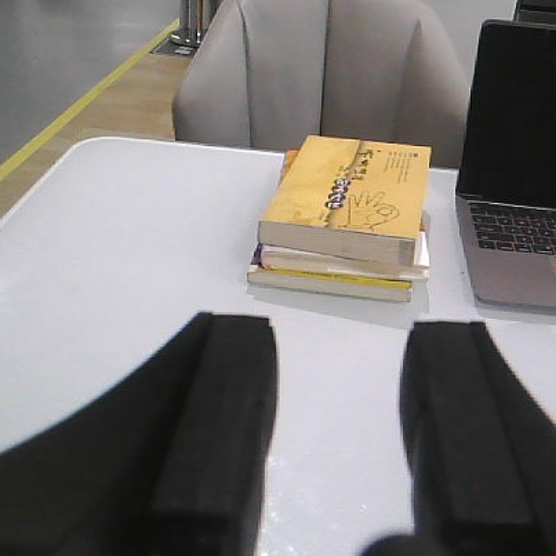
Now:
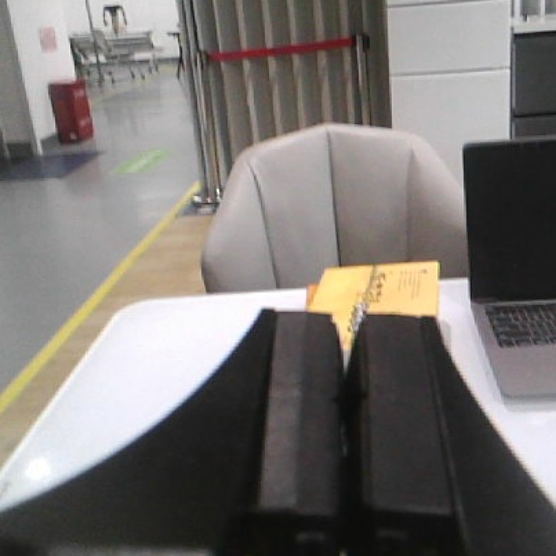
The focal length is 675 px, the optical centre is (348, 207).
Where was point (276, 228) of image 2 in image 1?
[259, 82]
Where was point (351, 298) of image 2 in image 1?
[332, 171]
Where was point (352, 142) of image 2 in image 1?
[355, 0]
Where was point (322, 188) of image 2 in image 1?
[314, 46]
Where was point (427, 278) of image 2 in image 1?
[416, 162]
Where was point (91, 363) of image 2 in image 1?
[40, 194]
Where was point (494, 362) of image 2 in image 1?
[471, 262]
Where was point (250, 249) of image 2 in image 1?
[228, 99]
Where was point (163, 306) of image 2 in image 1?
[126, 146]
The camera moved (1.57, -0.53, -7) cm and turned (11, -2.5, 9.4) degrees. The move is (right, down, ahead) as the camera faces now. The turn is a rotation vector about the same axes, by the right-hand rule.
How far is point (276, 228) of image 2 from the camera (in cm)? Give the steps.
In image 1: (259, 82)
Lens distortion: small
Without the rotation = (259, 82) rotated by (-11, 2.5, -9.4) degrees = (282, 226)
Shift in x = 282 - 276 = 6 px, too small to triangulate
Depth by eye ≈ 119.3 cm
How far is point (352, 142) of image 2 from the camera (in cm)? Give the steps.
In image 1: (355, 0)
Lens distortion: small
Without the rotation = (355, 0) rotated by (-11, 2.5, -9.4) degrees = (361, 134)
Shift in x = 361 - 352 = 9 px, too small to triangulate
Depth by eye ≈ 123.1 cm
